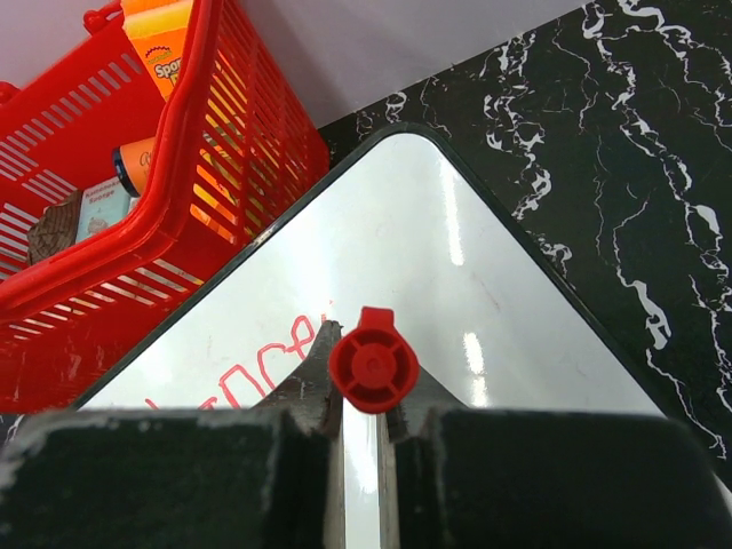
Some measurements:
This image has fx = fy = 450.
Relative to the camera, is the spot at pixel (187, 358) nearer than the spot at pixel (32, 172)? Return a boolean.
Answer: True
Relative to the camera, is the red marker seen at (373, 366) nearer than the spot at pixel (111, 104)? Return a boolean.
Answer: True
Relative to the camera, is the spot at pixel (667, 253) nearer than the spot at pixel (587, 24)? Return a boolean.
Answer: True
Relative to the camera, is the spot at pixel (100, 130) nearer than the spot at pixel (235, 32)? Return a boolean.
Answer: False
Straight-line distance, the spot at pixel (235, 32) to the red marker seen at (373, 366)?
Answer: Around 376 mm.
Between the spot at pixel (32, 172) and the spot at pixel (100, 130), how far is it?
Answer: Around 122 mm.
